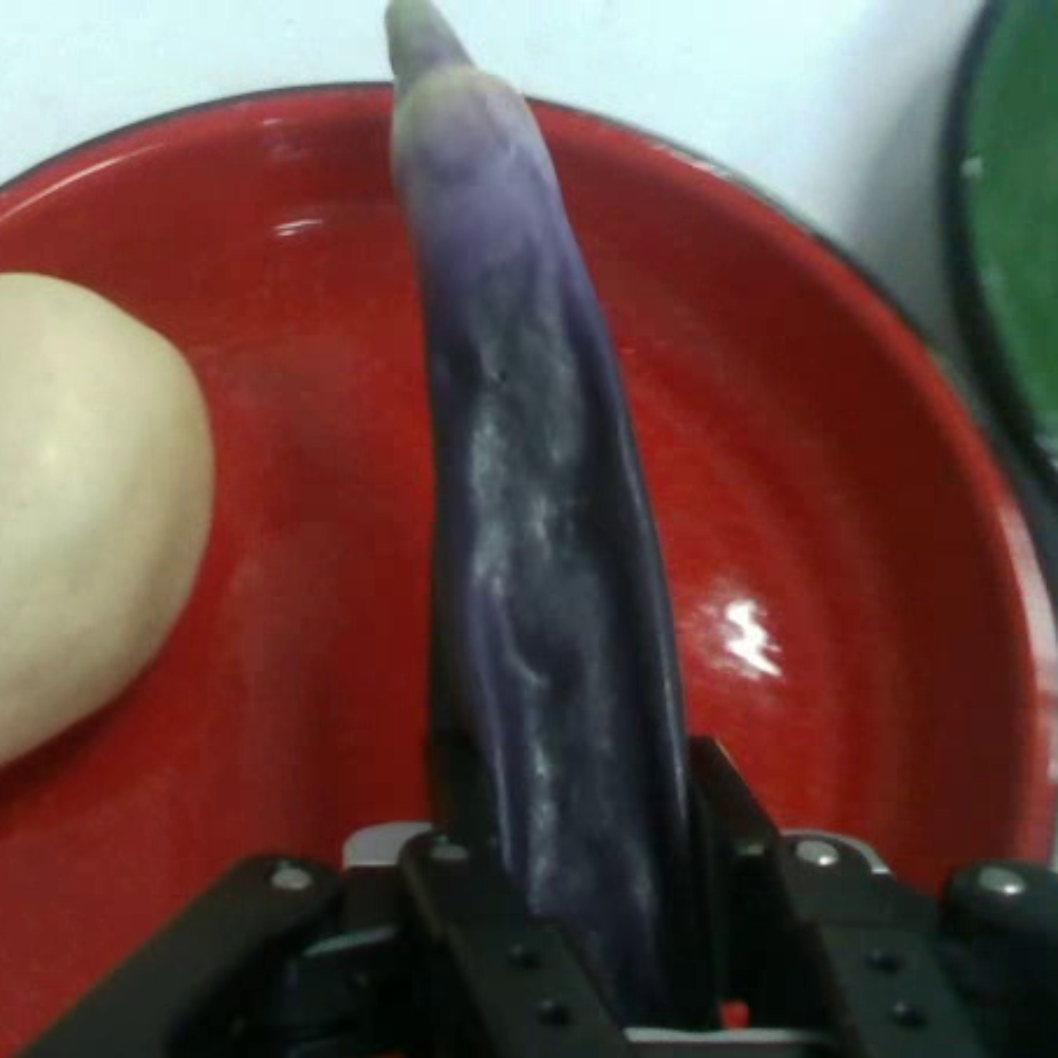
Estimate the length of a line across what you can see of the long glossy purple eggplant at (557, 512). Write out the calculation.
True size ≈ 2.7 cm
Opposite edges: (434, 530), (648, 500)
Size in the image = √((648 - 434)² + (530 - 500)²) = 216 px
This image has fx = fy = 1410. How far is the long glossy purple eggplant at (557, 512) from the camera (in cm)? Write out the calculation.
Distance from the camera = focal length × true size / size in the image = 1410 × 2.7 / 216 = 17.6 cm
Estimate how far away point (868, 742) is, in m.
0.257
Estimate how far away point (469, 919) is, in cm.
12.0
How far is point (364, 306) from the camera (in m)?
0.296
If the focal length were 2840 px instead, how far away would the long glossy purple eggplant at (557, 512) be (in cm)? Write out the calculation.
Distance from the camera = focal length × true size / size in the image = 2840 × 2.7 / 216 = 35.5 cm
